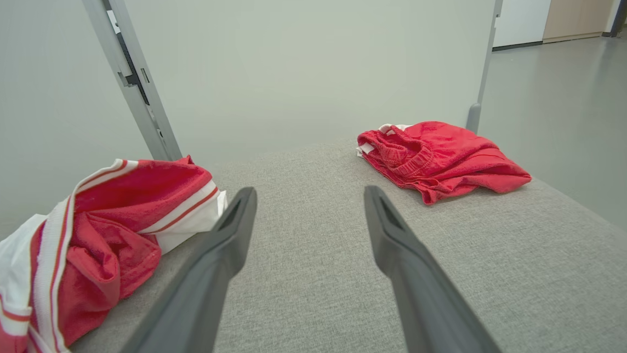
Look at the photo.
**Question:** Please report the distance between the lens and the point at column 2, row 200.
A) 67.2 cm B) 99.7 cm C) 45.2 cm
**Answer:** A)

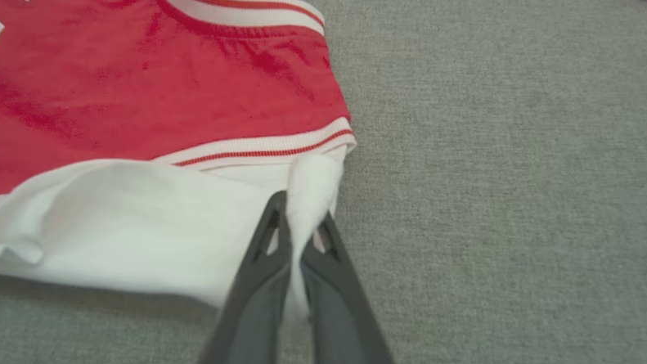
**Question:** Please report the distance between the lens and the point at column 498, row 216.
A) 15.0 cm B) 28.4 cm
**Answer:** A)

